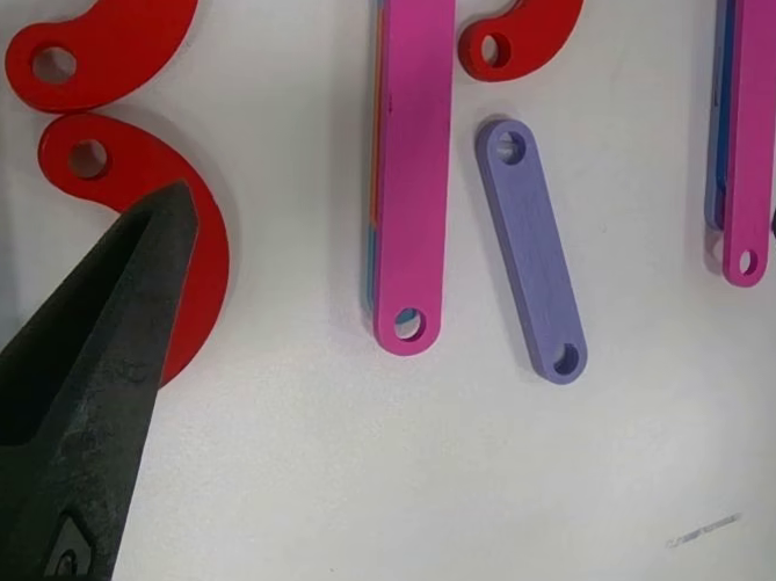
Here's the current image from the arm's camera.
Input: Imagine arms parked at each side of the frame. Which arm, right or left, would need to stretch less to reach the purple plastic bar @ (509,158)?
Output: right
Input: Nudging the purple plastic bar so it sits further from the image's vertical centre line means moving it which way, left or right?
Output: right
